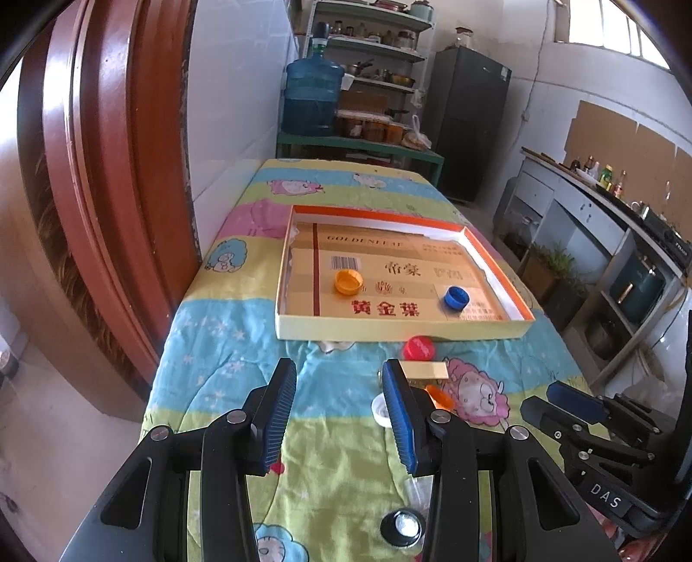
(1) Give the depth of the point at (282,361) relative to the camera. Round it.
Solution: Estimated at 5 in.
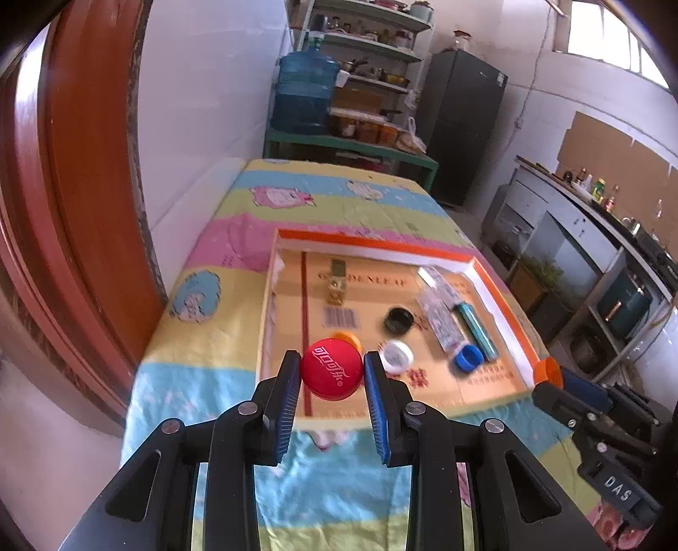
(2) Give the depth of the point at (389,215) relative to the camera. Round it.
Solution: Estimated at 19 in.
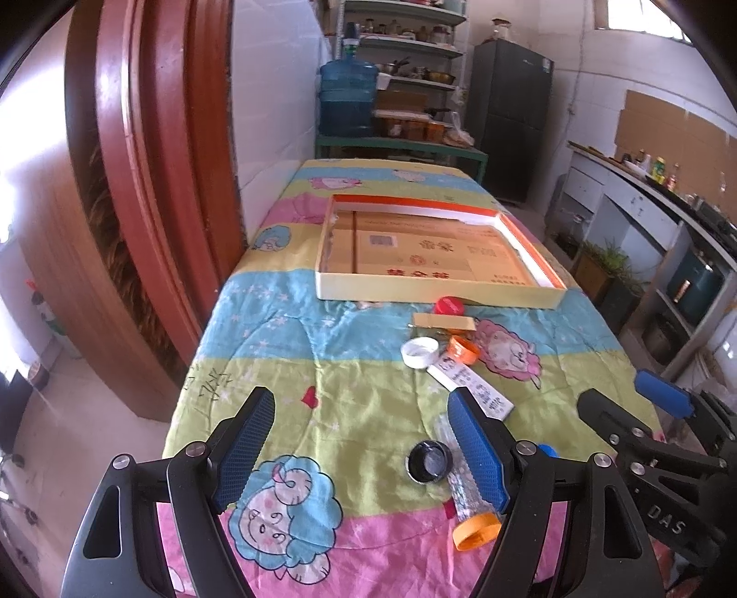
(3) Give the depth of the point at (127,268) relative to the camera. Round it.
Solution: Estimated at 12 in.
